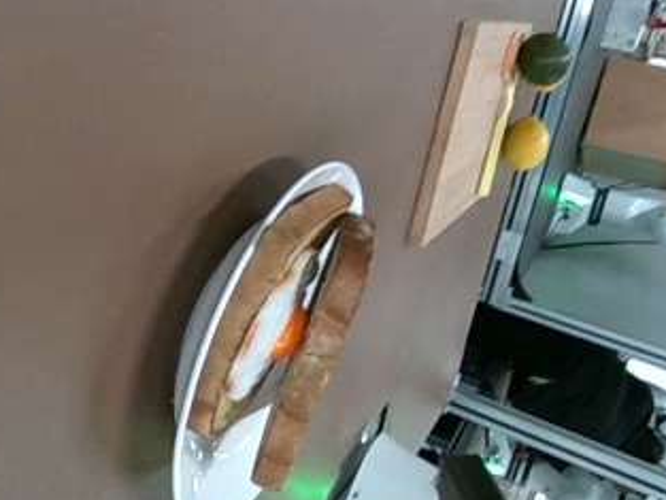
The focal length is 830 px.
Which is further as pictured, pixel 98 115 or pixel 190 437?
pixel 190 437

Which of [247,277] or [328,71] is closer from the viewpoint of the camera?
[247,277]

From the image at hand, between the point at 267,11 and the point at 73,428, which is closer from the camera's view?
the point at 73,428

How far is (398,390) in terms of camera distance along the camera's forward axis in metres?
1.117

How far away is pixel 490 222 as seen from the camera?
1439mm

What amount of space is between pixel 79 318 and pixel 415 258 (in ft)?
2.101

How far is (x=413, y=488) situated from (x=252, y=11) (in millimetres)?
699

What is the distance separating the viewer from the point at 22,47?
0.814 ft

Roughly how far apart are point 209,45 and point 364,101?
0.807ft

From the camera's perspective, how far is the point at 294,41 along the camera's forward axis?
0.442 metres

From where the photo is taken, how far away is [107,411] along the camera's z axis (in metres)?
0.384

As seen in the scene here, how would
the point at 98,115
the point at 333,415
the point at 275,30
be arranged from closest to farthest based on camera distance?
1. the point at 98,115
2. the point at 275,30
3. the point at 333,415

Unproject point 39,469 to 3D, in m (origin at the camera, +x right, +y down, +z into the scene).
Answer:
(-0.123, 0.091, 0.344)

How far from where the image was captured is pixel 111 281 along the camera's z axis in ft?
1.143

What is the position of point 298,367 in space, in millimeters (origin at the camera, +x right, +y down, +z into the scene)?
(-18, 58, 423)

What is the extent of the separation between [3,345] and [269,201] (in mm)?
216

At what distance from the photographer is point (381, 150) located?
673 mm

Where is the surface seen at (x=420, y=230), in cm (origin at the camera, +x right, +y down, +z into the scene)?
(8.9, -2.2, 87.5)

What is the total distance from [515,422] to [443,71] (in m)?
1.026

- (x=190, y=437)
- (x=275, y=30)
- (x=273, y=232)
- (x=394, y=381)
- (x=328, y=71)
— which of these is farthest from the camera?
(x=394, y=381)

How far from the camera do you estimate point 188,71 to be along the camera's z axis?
13.69 inches

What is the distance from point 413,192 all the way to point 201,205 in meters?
0.451

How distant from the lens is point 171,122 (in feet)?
1.145
